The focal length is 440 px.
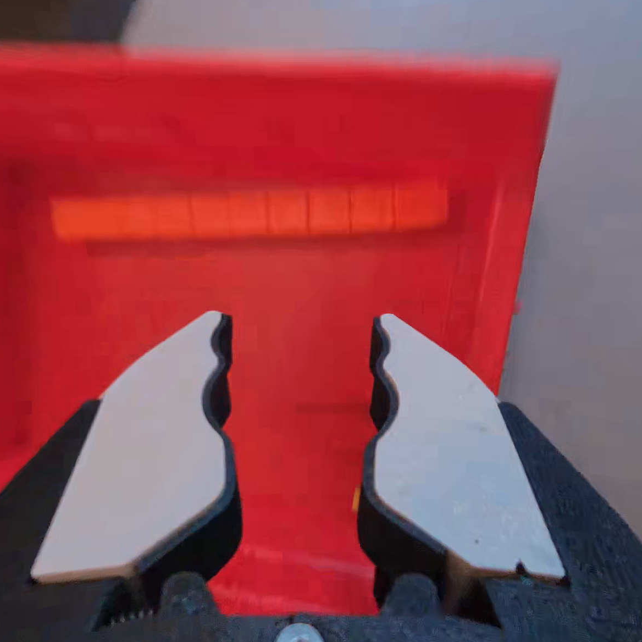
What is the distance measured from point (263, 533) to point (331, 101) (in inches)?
7.90

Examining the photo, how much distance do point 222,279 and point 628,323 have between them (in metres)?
0.211

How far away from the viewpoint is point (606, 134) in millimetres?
221

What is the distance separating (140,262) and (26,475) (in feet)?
0.667

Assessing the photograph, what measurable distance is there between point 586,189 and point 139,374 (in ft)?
0.731

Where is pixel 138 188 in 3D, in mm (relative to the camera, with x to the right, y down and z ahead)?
(-105, -74, 252)

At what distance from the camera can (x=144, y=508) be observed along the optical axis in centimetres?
6.7

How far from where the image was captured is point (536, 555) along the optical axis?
0.208ft

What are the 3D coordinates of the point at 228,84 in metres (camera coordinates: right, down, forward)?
(-0.031, -0.077, 0.150)

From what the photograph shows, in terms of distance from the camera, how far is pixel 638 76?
0.713 ft

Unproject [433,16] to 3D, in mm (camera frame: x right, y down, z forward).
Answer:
(53, -147, 228)

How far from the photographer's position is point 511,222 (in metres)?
0.182

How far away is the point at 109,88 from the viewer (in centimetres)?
16.1

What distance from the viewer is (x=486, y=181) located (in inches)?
8.09

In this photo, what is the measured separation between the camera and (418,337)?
11.6cm

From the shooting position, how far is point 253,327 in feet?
0.827

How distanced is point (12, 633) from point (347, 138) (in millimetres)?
177
